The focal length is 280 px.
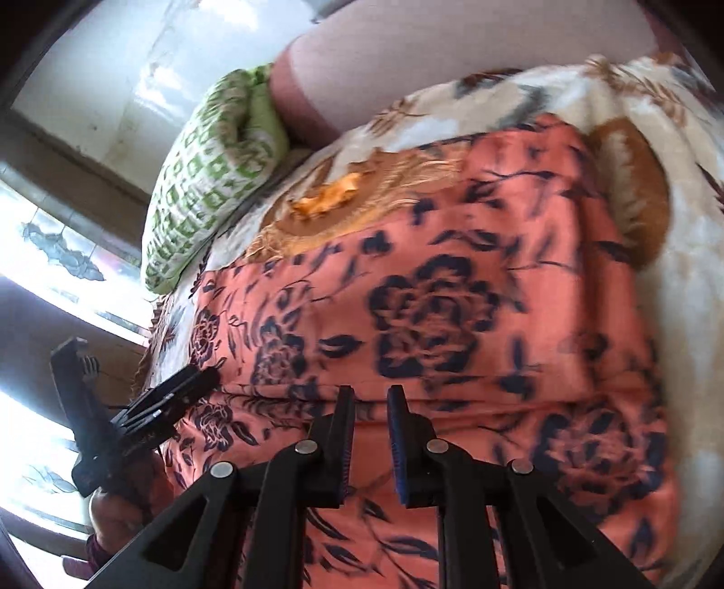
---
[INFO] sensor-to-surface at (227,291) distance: 31.1 cm
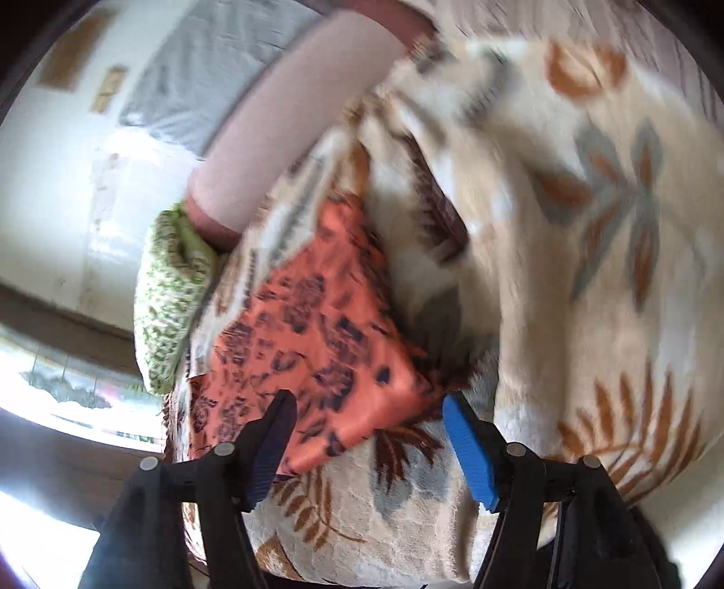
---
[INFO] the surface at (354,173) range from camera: 34.4 cm
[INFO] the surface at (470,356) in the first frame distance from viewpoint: 13.1 cm
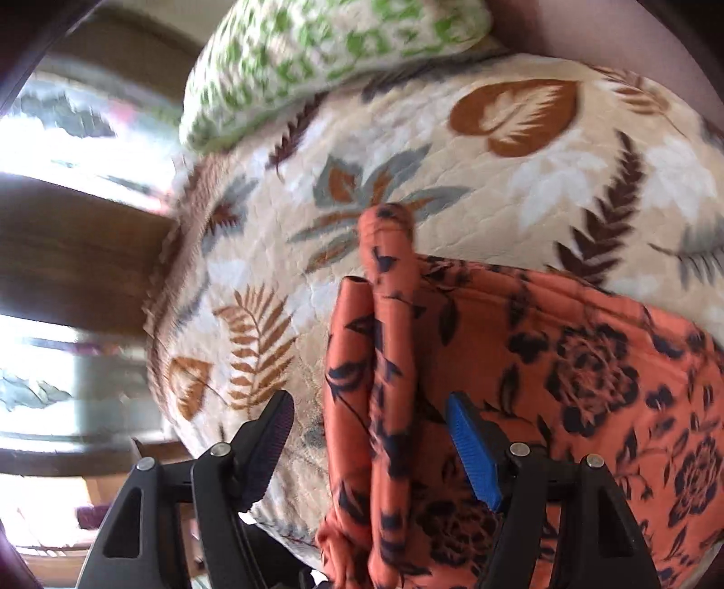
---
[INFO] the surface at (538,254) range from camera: 17.7 cm
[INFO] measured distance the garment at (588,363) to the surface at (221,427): 39.3 cm
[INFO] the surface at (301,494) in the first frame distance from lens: 6.1 cm
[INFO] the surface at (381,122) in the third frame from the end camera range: 32.0 cm
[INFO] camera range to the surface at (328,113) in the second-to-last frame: 47.3 cm
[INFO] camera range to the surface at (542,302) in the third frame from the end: 11.3 cm
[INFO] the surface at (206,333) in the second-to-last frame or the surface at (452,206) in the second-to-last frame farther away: the surface at (206,333) in the second-to-last frame
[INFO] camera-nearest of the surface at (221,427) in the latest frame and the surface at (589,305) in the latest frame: the surface at (589,305) in the latest frame
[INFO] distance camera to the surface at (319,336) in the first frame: 19.3 cm
